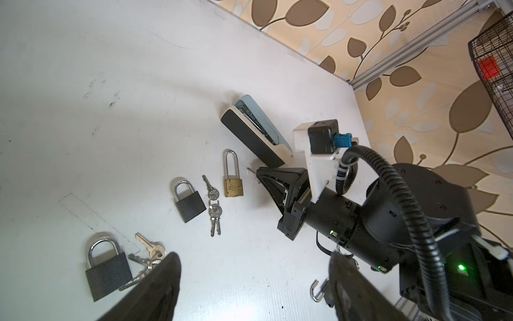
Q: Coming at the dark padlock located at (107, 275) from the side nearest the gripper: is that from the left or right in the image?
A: right
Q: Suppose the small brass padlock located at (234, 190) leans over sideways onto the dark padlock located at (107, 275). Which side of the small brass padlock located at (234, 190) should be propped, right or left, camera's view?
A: left
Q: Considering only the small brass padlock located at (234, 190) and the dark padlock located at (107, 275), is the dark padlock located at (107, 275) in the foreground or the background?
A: the foreground
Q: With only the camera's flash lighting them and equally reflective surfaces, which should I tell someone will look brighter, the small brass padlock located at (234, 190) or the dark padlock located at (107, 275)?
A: the dark padlock
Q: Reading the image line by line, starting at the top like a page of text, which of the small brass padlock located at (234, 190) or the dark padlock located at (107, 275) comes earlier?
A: the small brass padlock
